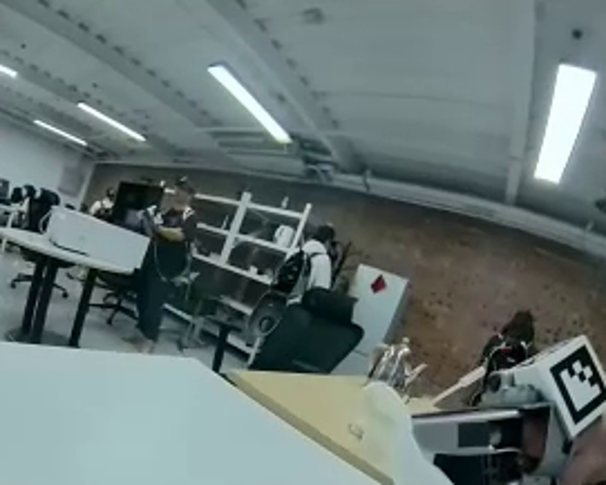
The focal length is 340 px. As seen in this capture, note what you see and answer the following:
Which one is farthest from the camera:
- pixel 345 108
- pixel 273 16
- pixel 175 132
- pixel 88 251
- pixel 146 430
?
pixel 175 132

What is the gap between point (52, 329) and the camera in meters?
2.272

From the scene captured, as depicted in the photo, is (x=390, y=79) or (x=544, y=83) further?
(x=390, y=79)

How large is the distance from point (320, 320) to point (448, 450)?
1.618 metres

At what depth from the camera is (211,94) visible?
4.029 metres

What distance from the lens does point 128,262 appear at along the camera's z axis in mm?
2252

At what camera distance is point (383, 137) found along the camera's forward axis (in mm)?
3671

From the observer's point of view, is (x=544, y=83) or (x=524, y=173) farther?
(x=524, y=173)

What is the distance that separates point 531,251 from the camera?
3283 millimetres

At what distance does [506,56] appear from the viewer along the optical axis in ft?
6.601

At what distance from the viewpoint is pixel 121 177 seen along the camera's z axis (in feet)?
16.327

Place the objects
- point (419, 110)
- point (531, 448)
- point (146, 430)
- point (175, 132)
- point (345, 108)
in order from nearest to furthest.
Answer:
point (531, 448), point (146, 430), point (419, 110), point (345, 108), point (175, 132)

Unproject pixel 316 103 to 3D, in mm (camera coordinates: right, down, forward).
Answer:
(145, -1407, 3467)

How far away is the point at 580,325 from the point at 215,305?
3.887 m

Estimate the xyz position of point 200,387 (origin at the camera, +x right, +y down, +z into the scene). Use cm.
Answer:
(-19.5, 27.1, 57.8)

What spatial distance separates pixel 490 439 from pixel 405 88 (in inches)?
119.09

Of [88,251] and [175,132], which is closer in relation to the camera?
[88,251]

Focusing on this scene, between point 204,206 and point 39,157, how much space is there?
3.066 metres

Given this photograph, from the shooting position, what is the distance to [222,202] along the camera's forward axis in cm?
459.8

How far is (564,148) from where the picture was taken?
198.3 centimetres

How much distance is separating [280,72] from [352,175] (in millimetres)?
1609

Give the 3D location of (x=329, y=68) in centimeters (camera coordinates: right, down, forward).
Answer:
(24.2, -150.8, 290.9)

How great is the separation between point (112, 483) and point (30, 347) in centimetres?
33.6
